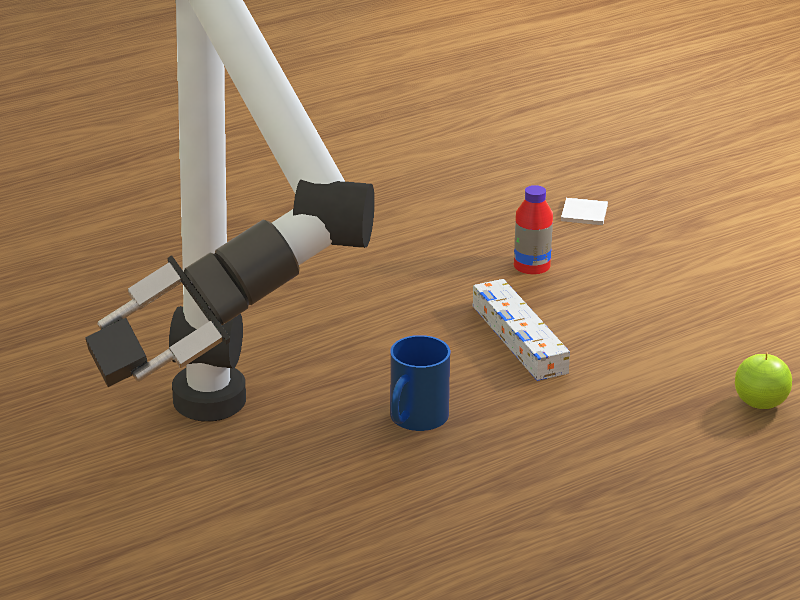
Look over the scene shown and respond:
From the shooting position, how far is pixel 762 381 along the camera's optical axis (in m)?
2.48

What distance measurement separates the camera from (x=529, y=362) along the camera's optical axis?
2583 mm

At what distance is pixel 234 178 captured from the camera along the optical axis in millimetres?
3067

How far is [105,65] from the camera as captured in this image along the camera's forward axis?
3436 millimetres

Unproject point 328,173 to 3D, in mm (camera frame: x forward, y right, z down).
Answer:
(2149, -79, -140)

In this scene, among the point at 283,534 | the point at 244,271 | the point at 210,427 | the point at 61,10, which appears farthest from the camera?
the point at 61,10

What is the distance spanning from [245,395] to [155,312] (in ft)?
0.88

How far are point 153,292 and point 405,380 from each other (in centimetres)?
43.4

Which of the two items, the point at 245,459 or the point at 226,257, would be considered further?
the point at 245,459

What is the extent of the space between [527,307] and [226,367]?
0.45m

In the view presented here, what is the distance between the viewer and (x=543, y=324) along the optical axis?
2627mm

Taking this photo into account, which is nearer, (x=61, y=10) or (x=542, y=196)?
(x=542, y=196)

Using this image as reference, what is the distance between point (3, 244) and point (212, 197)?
2.066 feet

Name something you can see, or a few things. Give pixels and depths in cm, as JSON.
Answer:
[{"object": "box", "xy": [521, 329], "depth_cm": 261.5}, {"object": "block", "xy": [116, 351], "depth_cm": 206.6}]

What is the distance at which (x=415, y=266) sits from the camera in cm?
283.2

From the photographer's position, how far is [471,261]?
9.335ft

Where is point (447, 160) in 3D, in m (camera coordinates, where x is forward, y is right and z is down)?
(3.125, 0.077, -0.225)

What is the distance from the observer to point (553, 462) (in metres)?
2.42
